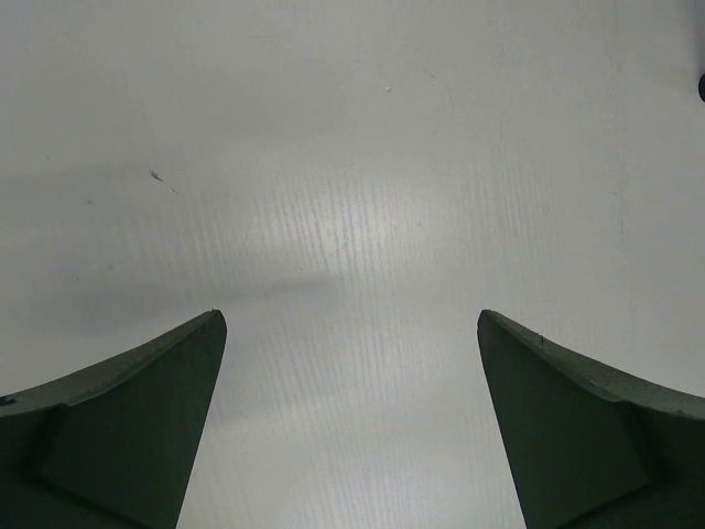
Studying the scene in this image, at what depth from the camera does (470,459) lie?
0.936 feet

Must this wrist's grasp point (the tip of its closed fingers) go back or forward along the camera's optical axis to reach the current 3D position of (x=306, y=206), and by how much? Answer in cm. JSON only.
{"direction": "forward", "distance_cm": 8.9}

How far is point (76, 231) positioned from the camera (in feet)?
0.68

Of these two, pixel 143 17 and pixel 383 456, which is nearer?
pixel 143 17

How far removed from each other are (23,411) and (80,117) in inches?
7.37

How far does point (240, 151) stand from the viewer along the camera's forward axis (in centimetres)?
22.5

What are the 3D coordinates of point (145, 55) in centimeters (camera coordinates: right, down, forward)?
(-10.2, -10.5, 20.9)

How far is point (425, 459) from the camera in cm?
27.5

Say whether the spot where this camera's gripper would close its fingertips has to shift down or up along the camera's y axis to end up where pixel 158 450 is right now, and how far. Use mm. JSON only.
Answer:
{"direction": "down", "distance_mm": 25}

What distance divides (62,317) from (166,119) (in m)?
0.11

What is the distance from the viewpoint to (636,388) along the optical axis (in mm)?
81

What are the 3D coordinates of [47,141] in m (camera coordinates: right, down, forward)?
(-0.145, -0.061, 0.201)

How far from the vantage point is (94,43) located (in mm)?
202

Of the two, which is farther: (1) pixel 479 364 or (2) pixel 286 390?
(1) pixel 479 364

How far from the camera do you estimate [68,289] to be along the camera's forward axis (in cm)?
21.0

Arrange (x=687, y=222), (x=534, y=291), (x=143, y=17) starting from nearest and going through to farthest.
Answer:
(x=143, y=17) → (x=534, y=291) → (x=687, y=222)

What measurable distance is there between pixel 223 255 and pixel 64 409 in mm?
164

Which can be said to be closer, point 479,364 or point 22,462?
point 22,462

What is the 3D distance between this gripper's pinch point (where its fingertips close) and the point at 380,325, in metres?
0.11

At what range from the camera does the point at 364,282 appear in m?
0.25

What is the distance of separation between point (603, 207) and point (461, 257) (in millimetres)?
115

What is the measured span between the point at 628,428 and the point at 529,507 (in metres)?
0.05

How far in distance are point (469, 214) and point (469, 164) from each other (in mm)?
30

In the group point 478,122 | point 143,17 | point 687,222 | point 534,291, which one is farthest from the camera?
point 687,222

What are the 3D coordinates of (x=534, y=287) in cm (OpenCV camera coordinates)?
(11.9, 1.0, 28.6)

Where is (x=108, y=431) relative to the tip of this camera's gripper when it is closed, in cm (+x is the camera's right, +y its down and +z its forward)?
(-4.5, 1.3, -6.9)

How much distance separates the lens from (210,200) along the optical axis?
0.734 feet
